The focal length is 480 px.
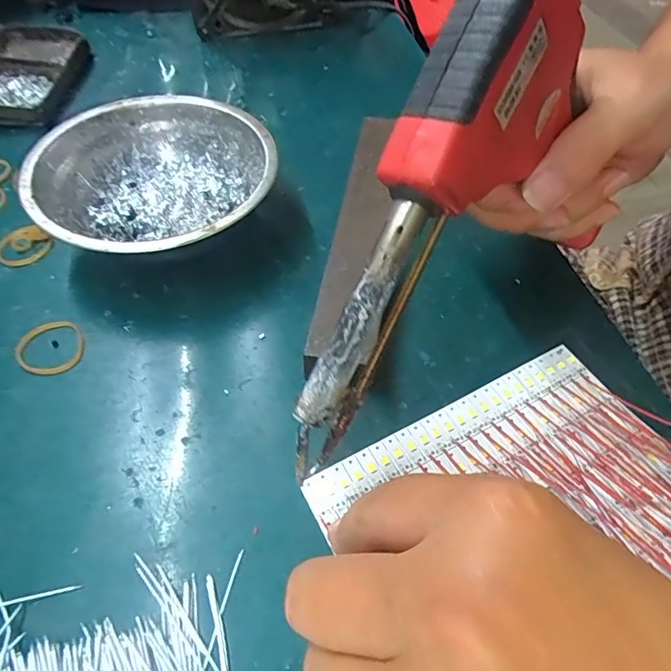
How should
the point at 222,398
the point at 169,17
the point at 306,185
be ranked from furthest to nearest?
1. the point at 169,17
2. the point at 306,185
3. the point at 222,398

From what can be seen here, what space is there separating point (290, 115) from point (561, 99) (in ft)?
0.723

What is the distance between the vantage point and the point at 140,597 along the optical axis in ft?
0.565

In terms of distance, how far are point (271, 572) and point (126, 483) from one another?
0.070 m

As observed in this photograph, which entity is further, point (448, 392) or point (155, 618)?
point (448, 392)

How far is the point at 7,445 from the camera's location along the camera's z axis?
20.8cm

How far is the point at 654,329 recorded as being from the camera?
0.294 m

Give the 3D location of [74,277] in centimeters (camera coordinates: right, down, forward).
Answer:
(-13.9, -3.1, 26.1)

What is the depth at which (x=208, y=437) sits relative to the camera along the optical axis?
209 mm

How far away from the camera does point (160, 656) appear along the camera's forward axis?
0.159 metres

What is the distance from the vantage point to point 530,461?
0.657ft

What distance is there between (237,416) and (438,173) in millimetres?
131

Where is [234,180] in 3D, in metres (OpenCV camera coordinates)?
(-0.061, -0.093, 0.293)

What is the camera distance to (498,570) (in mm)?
90

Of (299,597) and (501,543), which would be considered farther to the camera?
(299,597)

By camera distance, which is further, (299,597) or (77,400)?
(77,400)

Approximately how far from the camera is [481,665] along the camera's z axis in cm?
8.2

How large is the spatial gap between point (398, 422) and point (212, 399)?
8.4cm

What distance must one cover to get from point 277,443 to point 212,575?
0.055 m

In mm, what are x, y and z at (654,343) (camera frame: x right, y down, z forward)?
(192, 5, 288)

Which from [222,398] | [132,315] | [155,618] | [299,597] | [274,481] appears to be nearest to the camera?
[299,597]

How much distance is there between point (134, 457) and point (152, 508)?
0.94 inches

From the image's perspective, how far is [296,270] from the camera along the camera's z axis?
0.265 meters
